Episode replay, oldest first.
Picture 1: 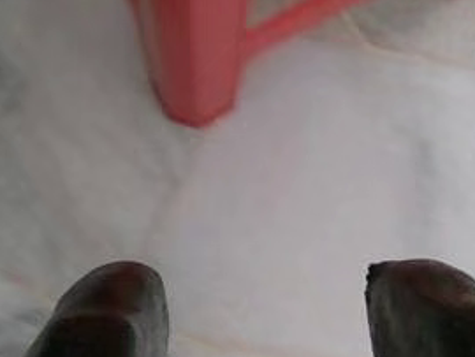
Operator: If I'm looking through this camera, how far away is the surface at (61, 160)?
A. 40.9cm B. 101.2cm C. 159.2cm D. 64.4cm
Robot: D.
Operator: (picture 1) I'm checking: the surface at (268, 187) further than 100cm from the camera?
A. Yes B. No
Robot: B.
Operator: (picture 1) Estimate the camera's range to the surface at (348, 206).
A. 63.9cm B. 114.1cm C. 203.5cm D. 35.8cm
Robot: A.
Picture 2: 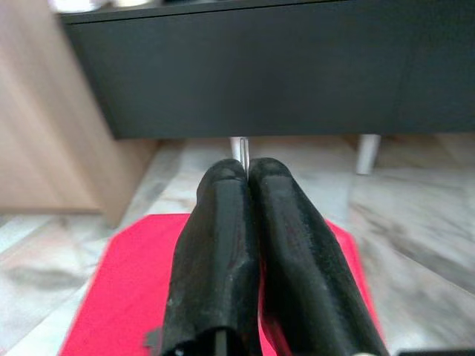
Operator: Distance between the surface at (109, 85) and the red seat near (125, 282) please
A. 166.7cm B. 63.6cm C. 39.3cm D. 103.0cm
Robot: B.
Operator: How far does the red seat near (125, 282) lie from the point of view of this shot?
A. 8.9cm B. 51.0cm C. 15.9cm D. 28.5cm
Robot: D.
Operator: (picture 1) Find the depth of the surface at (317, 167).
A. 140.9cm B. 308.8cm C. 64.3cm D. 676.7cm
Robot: C.
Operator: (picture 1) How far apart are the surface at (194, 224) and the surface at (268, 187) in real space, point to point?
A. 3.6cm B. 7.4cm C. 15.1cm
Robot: B.
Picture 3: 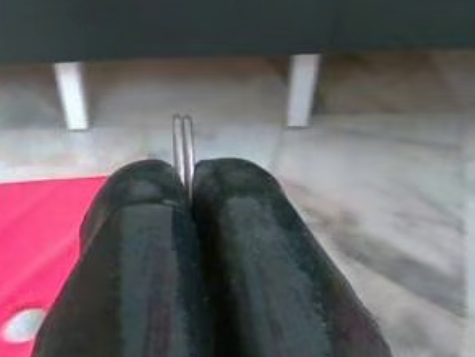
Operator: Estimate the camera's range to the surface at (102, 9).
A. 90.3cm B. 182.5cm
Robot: A.
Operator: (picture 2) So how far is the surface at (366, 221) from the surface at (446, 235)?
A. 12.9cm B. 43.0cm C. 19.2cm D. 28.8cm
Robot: C.
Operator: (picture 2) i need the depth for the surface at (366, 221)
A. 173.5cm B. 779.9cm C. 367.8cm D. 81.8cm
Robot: D.
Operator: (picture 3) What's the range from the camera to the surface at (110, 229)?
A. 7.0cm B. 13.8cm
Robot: A.
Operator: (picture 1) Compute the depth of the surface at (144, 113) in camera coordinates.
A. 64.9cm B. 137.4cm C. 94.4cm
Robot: A.
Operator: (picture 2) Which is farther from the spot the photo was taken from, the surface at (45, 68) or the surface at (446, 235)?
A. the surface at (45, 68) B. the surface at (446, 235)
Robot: B.
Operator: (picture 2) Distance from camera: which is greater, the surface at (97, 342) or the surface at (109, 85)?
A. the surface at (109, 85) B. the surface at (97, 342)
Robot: A.
